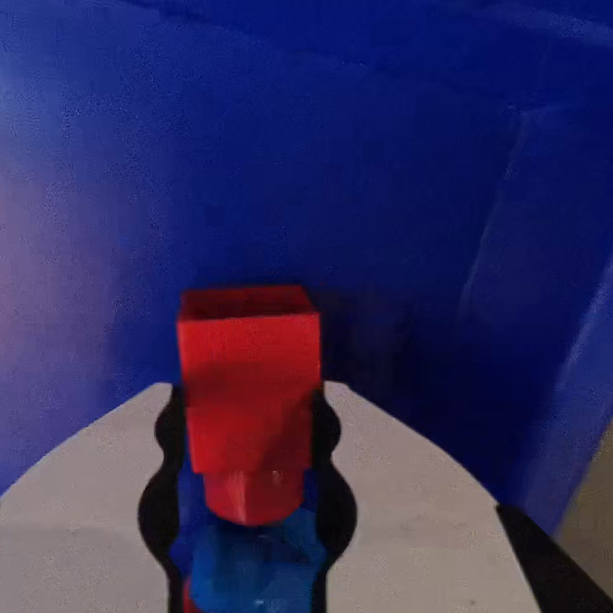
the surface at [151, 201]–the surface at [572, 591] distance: 12.5 centimeters
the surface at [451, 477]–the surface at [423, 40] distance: 8.3 centimeters
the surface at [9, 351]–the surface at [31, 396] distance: 1.4 centimeters
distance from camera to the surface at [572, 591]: 7.6 centimeters
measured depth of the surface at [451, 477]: 9.7 centimeters
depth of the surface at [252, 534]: 16.6 centimeters
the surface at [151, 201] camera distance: 16.0 centimeters
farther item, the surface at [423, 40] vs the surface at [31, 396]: the surface at [31, 396]
